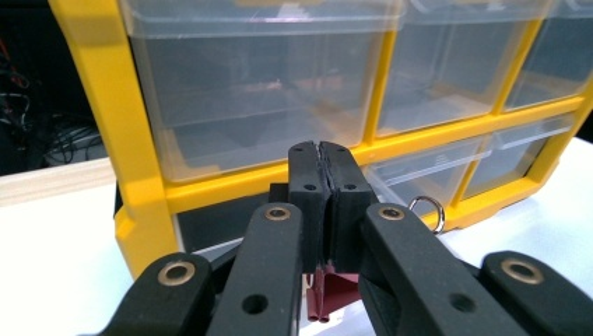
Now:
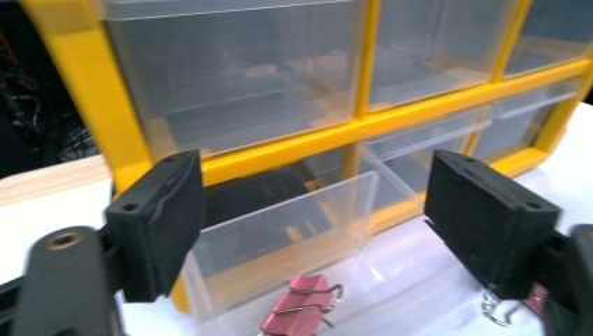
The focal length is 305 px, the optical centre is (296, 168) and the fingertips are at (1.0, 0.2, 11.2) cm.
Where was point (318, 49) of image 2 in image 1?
[326, 70]
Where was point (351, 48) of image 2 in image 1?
[364, 73]
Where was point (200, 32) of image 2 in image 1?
[219, 51]
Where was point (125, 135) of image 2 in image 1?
[136, 147]
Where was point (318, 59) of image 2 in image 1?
[325, 80]
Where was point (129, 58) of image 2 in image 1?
[148, 72]
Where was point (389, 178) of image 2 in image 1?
[394, 202]
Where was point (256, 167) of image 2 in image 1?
[263, 186]
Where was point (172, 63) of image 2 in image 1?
[186, 78]
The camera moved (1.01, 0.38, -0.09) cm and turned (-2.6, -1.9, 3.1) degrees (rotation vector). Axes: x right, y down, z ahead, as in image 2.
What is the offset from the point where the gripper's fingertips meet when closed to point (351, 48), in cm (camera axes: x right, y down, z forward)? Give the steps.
Same point in image 1: (364, 73)
Lens distortion: small
With the camera's turn undone = (364, 73) rotated by (2.6, 1.9, -3.1) degrees = (370, 53)
Shift in x = 370 − 351 = 19 px
Pixels from centre = 370 − 296 = 74 px
Depth = (focal length × move right − pixels from centre × move ahead) / shift = (305 × 1.01 − 74 × (-0.09)) / 19 = (308.05 − (-6.66)) / 19 = 314.71 / 19 = 16.6 cm
Right of the camera = (x − centre x) × depth / focal length = (351 − 296) × 16.6 / 305 = 3.0 cm
Down from the camera = (y − centre y) × depth / focal length = (48 − 168) × 16.6 / 305 = -6.5 cm
Offset = (right, down, depth) − fingertips = (3.0, -6.5, 16.6) − (1.0, 0.2, 11.2) = (2.0, -6.7, 5.4) cm
Would closing now pinch that exact spot? no
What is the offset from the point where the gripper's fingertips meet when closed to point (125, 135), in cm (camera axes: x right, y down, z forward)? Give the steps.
Same point in image 1: (136, 147)
Lens distortion: small
With the camera's turn undone = (136, 147) rotated by (2.6, 1.9, -3.1) degrees = (147, 142)
Shift in x = 147 − 125 = 22 px
Pixels from centre = 147 − 296 = -149 px
Depth = (focal length × move right − pixels from centre × move ahead) / shift = (305 × 1.01 − (-149) × (-0.09)) / 22 = (308.05 − 13.41) / 22 = 294.64 / 22 = 13.4 cm
Right of the camera = (x − centre x) × depth / focal length = (125 − 296) × 13.4 / 305 = -7.5 cm
Down from the camera = (y − centre y) × depth / focal length = (135 − 168) × 13.4 / 305 = -1.4 cm
Offset = (right, down, depth) − fingertips = (-7.5, -1.4, 13.4) − (1.0, 0.2, 11.2) = (-8.5, -1.6, 2.2) cm
Would closing now pinch that exact spot? no
